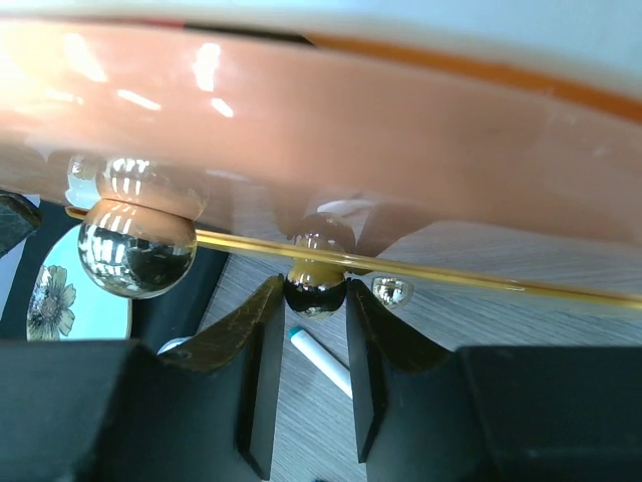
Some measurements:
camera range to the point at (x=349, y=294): 0.129 m.
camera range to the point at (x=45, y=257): 0.491 m.
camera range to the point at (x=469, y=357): 0.034 m.
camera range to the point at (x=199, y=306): 0.348 m.
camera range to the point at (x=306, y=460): 0.284 m.
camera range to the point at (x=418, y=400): 0.048 m.
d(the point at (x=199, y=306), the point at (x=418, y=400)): 0.326 m.
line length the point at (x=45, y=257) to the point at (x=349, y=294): 0.509 m.
